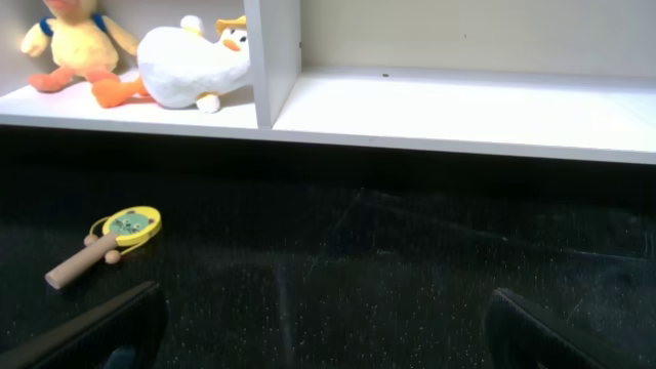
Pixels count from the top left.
In 'from the camera, the yellow plush duck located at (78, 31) is on the ___ of the white duck plush', which option is correct, left or right? left
Once the photo is flipped left to right, which side of the frame holds the white duck plush, right or left? right
